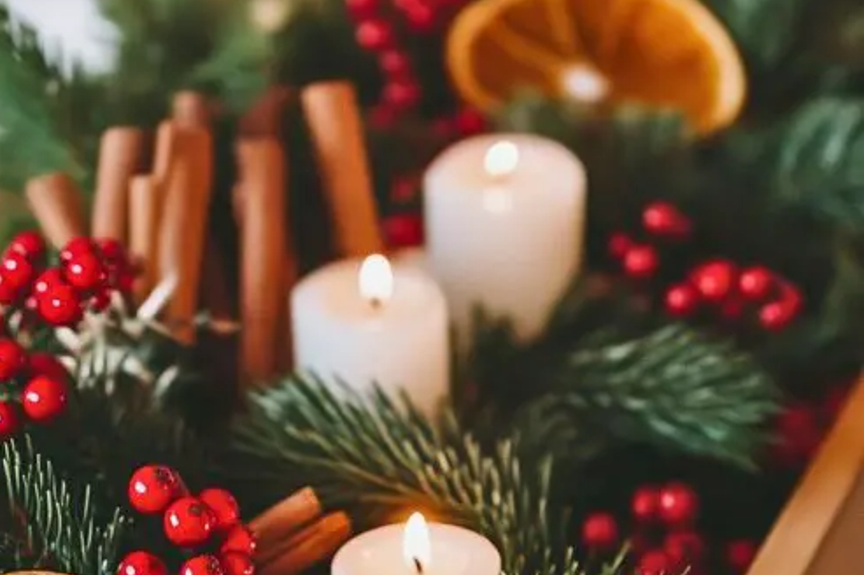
Question: What depth does the camera see the cinnamon stick at x=262, y=253 at? Reply in plain English.
Answer: In camera coordinates, the cinnamon stick at x=262, y=253 has a depth of 100.7 centimeters.

